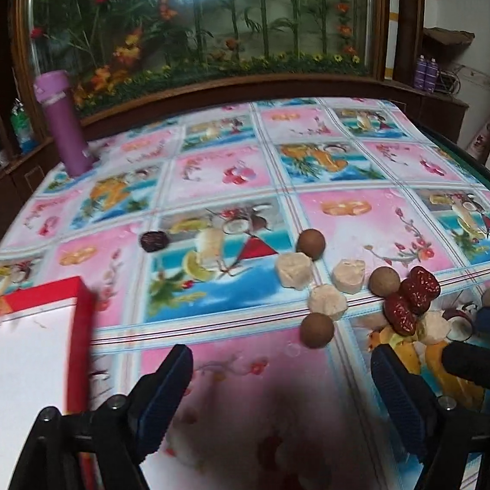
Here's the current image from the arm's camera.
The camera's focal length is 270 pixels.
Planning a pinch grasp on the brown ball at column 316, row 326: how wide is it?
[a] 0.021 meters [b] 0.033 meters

a

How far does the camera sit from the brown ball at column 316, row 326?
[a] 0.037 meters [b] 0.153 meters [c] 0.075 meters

b

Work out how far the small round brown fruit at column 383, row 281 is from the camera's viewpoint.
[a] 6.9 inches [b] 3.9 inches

a

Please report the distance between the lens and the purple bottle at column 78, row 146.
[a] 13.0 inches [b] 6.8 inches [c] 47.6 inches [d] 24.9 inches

a

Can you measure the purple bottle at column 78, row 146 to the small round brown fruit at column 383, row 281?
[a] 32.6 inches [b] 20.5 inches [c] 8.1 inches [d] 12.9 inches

b

